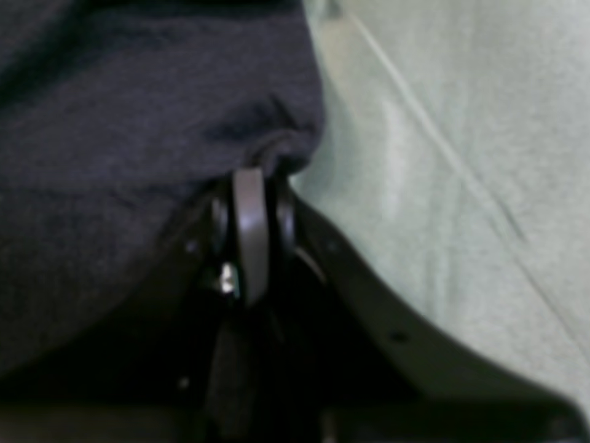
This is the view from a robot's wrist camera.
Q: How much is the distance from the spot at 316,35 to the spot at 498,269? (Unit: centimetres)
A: I get 10.5 centimetres.
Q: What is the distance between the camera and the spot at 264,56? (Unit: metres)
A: Close to 0.130 metres.
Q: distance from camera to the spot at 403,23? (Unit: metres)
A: Approximately 0.130 metres.
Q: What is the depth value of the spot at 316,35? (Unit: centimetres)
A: About 13.1 centimetres from the camera.
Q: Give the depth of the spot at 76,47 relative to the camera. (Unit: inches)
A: About 5.3 inches from the camera.
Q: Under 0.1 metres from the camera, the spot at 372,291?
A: yes
